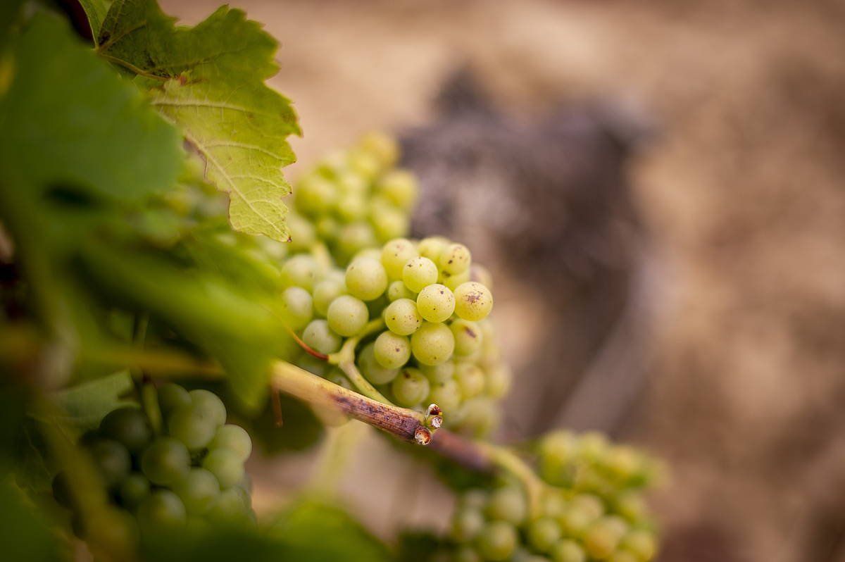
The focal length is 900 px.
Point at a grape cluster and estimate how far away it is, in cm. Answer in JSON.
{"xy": [412, 329], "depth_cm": 23.1}
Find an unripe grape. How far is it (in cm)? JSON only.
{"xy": [127, 427], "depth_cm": 21.5}
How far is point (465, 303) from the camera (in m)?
0.229
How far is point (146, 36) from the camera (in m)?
0.227
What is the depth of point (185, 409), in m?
0.220
